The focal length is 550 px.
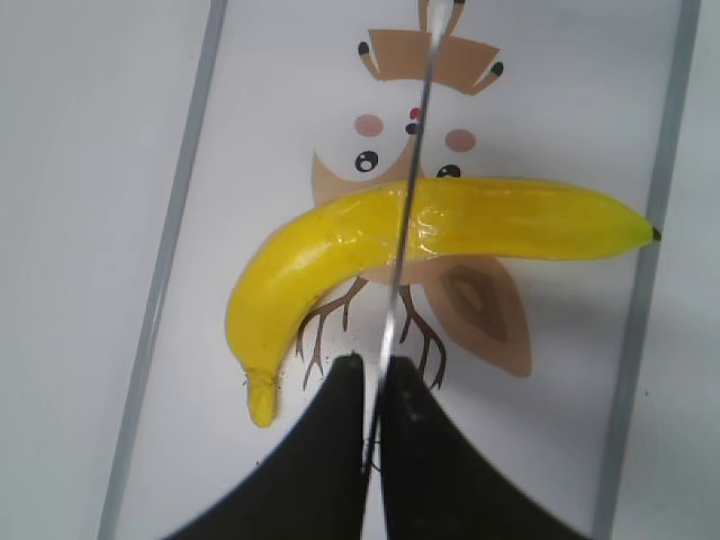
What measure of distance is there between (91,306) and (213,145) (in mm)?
98

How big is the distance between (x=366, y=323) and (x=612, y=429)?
114mm

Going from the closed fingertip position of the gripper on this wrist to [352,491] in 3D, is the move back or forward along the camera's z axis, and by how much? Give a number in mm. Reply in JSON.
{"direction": "back", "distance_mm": 49}

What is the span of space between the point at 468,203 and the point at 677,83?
114 millimetres

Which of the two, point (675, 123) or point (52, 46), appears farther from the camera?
point (52, 46)

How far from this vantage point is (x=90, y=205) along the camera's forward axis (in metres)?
0.273

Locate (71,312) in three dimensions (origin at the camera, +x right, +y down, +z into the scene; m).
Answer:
(-0.142, 0.028, 0.272)

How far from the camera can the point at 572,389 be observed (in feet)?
0.787

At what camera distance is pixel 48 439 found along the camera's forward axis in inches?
10.62

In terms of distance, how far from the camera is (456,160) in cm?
25.1

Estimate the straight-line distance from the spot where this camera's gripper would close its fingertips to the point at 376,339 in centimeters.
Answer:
13.0

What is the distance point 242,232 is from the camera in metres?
0.261

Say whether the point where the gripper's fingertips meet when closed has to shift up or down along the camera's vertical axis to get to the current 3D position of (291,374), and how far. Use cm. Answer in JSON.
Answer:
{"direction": "down", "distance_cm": 2.3}

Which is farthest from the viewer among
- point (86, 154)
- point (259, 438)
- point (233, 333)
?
point (86, 154)

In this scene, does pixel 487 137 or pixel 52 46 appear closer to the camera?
pixel 487 137

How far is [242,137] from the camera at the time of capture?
26.4 cm

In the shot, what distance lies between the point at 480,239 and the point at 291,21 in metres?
0.140

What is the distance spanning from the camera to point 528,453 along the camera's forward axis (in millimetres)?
240

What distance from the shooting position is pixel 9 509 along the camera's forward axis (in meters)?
0.271

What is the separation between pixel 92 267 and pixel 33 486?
11.0 cm

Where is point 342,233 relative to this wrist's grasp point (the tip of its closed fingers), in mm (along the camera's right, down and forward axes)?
(-11, -41, 101)

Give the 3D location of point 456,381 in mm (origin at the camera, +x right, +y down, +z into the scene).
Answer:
(41, 57, 245)

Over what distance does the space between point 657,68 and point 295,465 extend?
0.804 ft

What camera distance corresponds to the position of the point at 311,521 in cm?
6.3

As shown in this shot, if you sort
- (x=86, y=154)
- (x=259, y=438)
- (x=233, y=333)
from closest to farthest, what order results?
(x=233, y=333)
(x=259, y=438)
(x=86, y=154)

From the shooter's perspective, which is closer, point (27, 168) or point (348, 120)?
point (348, 120)

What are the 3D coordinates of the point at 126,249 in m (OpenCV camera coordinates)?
(-0.115, -0.002, 0.270)
